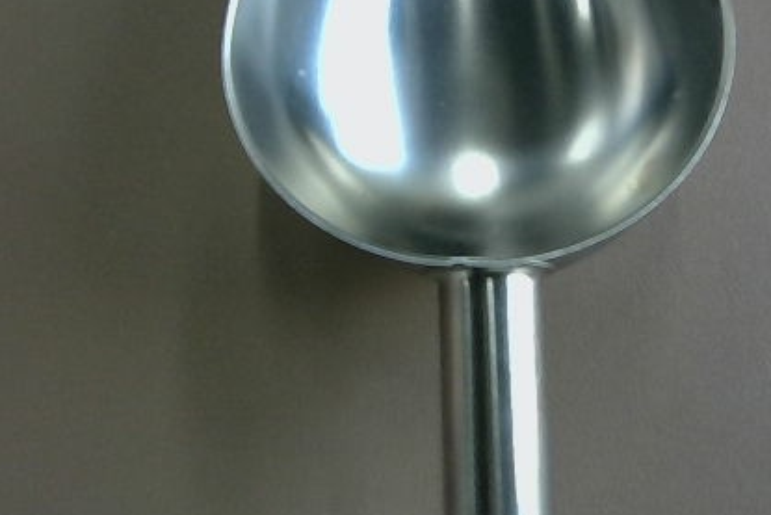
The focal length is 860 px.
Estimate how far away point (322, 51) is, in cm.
17.8
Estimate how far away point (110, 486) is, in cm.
19.1
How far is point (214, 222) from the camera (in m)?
0.200
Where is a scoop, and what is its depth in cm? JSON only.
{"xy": [480, 45], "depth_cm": 18.7}
